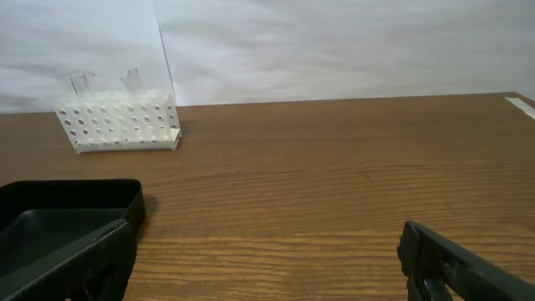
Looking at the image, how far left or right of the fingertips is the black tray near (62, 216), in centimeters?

27 left

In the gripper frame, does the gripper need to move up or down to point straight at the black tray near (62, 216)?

down

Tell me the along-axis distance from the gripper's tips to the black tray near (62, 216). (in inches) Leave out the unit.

8

